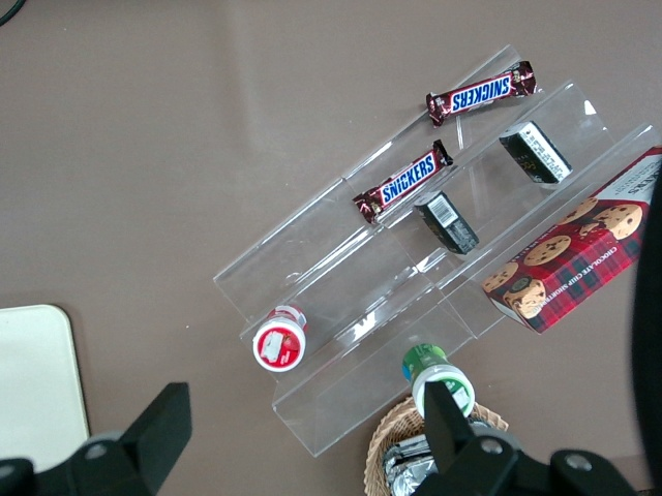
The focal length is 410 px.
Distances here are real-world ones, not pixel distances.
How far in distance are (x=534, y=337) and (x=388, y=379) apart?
24.6cm

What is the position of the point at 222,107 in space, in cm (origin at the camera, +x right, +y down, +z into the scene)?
(-15.8, -19.0, 57.0)

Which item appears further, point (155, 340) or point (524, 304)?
point (155, 340)

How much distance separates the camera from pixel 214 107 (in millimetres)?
569

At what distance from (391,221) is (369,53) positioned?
0.235 metres

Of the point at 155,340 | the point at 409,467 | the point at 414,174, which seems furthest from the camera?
the point at 155,340

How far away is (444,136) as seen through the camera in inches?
22.58

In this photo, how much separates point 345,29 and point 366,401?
1.626ft

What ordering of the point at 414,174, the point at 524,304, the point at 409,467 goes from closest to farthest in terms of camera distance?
1. the point at 524,304
2. the point at 414,174
3. the point at 409,467

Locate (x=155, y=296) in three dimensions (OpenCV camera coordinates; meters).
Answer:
(-0.261, 0.074, 0.591)

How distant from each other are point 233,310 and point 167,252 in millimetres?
125

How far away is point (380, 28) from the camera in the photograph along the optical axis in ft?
1.846

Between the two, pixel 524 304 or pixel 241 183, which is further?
pixel 241 183

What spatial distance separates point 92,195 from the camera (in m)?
0.576

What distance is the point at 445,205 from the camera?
419mm

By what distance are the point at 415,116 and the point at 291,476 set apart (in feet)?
1.846

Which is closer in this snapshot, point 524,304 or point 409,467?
point 524,304

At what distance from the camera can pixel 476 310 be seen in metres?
0.466

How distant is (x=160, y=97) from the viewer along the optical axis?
1.853 feet

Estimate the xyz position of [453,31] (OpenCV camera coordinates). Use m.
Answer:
(0.159, -0.293, 0.566)

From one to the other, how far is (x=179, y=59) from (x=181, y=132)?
0.098m

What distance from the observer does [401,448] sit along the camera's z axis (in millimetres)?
577

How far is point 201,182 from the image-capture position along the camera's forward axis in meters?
0.577
